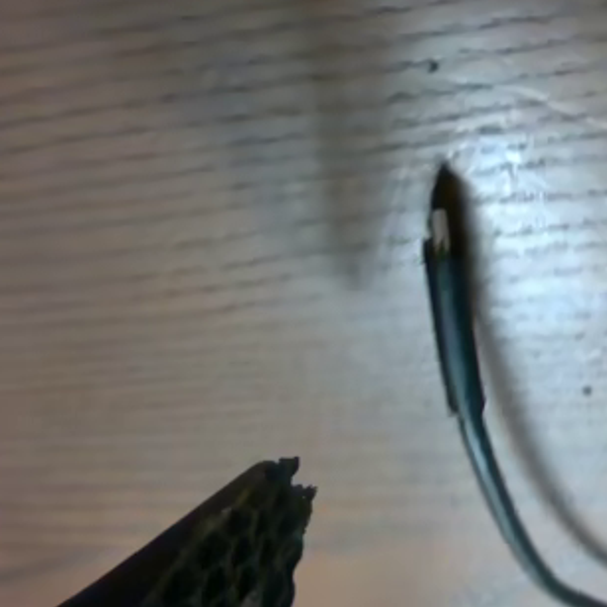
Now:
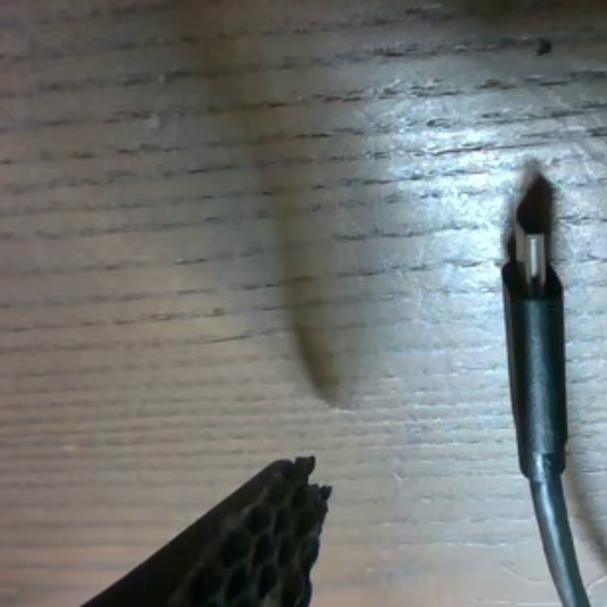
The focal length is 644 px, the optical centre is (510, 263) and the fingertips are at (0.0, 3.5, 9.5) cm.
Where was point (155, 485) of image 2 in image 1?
[169, 448]
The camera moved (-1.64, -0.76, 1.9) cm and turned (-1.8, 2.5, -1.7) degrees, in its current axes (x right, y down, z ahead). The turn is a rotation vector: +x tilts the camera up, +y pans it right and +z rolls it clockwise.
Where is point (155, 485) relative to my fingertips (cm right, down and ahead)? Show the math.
Same point in image 1: (169, 448)
Lens distortion: small
Without the rotation = (169, 448) rotated by (1.8, -2.5, 1.7) degrees = (130, 420)
Parallax in y = 420 - 485 = -65 px
Pixels from centre = 420 - 263 = 157 px
Depth = (focal length * move down - pixels from centre * move ahead) / parallax = (644 * (-0.76) - 157 * 1.9) / (-65) = (-489.44 - 298.3) / (-65) = -787.74 / (-65) = 12.1 cm
Right of the camera = (x - centre x) * depth / focal length = (155 - 510) * 12.1 / 644 = -6.7 cm
Down from the camera = (y - centre y) * depth / focal length = (485 - 263) * 12.1 / 644 = 4.2 cm
From the fingertips = (right, down, depth) - fingertips = (-6.7, 4.2, 12.1) - (0.0, 3.5, 9.5) = (-6.7, 0.7, 2.6) cm
Is that point where the fingertips would close? no
